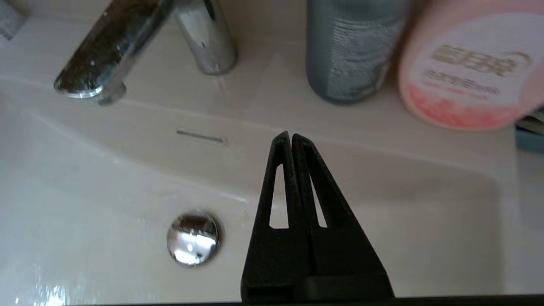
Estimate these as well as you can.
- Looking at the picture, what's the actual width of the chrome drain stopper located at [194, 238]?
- About 6.7 cm.
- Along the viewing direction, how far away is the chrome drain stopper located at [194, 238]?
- About 33.6 cm.
